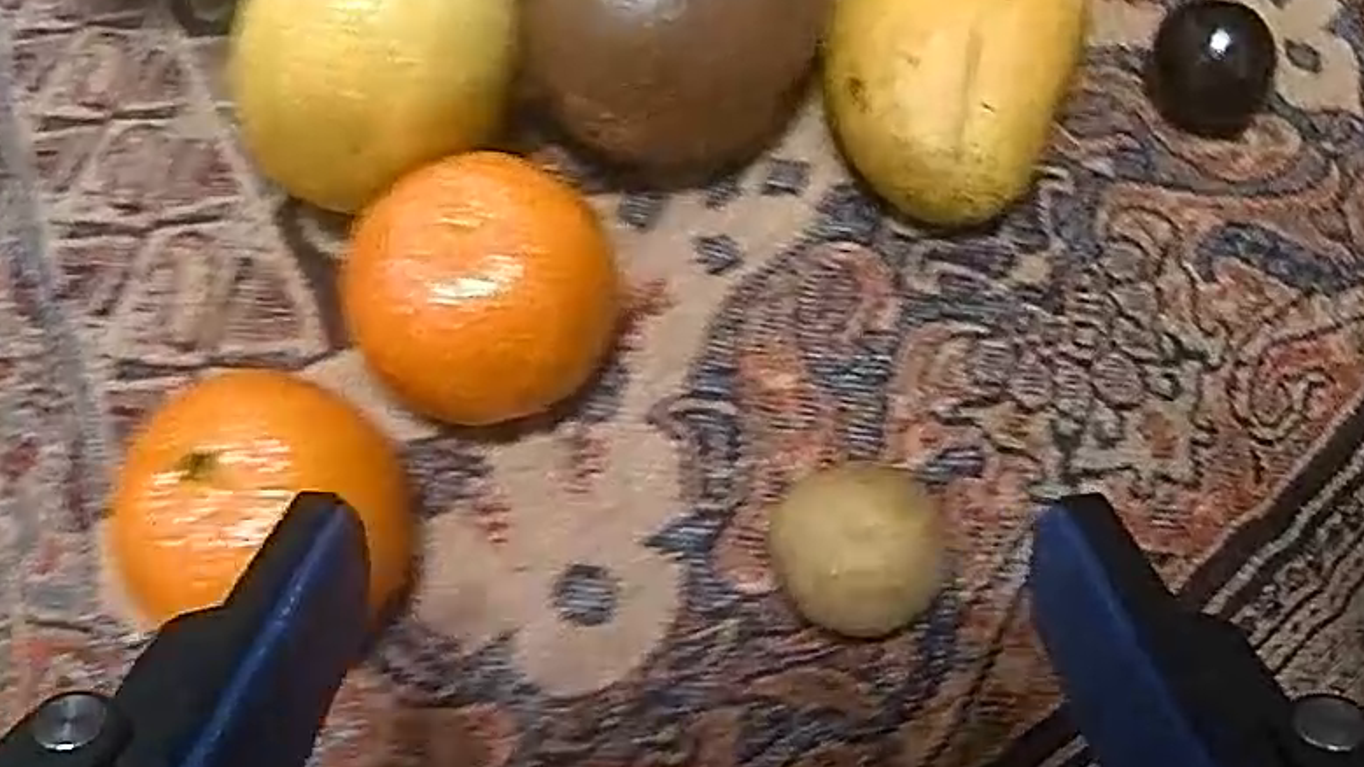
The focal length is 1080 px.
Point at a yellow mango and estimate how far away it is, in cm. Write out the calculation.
Location: (953, 62)
Edges: (833, 7), (1067, 103)
Size in the image = sqrt((1067 - 833)**2 + (103 - 7)**2) = 253 px
Real size ~ 4.8 cm
Depth = focal length * real size / size in the image = 1080 * 4.8 / 253 = 20.5 cm
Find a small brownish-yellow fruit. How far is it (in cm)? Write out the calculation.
Location: (862, 547)
Edges: (773, 578), (946, 527)
Size in the image = sqrt((946 - 773)**2 + (578 - 527)**2) = 180 px
Real size ~ 2.6 cm
Depth = focal length * real size / size in the image = 1080 * 2.6 / 180 = 15.6 cm
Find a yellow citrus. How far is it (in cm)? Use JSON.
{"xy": [375, 53], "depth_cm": 17.4}
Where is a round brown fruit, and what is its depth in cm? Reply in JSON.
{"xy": [678, 9], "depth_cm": 18.9}
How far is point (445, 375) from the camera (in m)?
0.163
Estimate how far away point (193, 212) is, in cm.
21.1
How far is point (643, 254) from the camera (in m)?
0.202
